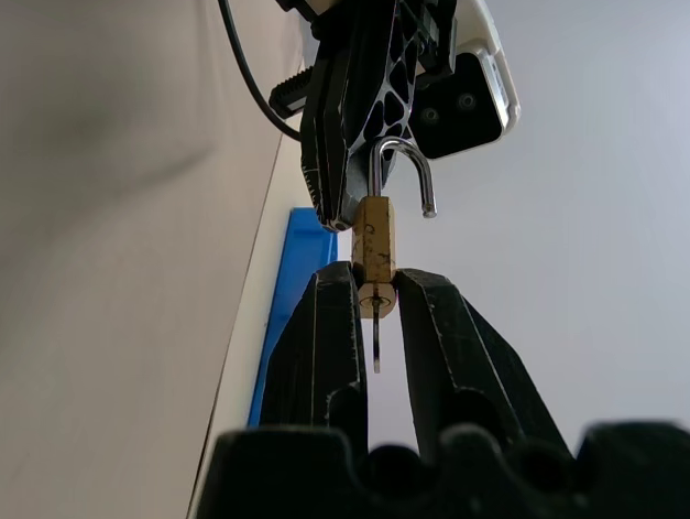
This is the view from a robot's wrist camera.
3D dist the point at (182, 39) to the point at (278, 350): 21.1 cm
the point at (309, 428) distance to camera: 6.6 cm
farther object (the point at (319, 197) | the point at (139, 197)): The point at (139, 197)
